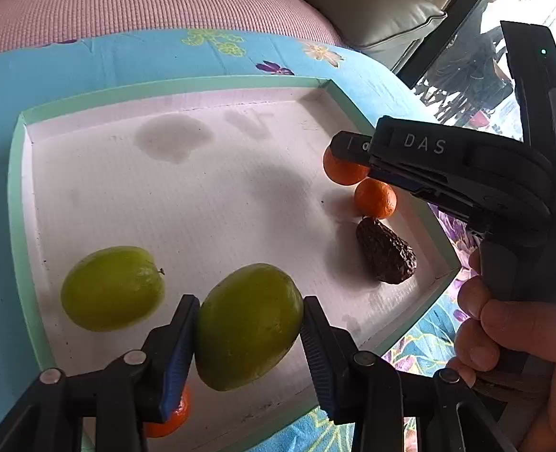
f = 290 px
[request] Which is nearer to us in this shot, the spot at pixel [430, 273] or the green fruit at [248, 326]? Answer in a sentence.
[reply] Of the spot at pixel [430, 273] and the green fruit at [248, 326], the lower depth value goes to the green fruit at [248, 326].
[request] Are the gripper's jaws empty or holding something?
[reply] They are holding something.
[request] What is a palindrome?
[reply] It is a word or phrase that reads the same forwards and backwards.
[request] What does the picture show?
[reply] A black gripper holds a green fruit over a white tray with a pale green rim, with more fruit-like items in it and a hand on the right.
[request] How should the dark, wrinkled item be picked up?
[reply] Gently, around its middle, without squeezing hard.
